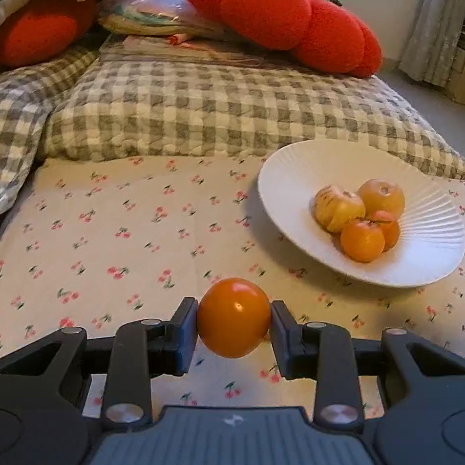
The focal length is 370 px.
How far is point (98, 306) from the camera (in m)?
0.265
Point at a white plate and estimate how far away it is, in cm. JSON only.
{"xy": [429, 250], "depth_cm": 30.9}
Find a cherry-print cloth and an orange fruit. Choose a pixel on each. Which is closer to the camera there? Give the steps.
Cherry-print cloth: pixel (98, 247), depth: about 30.9 cm
Orange fruit: pixel (234, 311), depth: about 13.8 cm
Depths: 13.8 < 30.9
Answer: orange fruit
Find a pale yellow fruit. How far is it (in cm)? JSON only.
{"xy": [337, 208], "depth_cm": 31.8}
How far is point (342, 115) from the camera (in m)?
0.441
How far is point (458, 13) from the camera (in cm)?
169.3
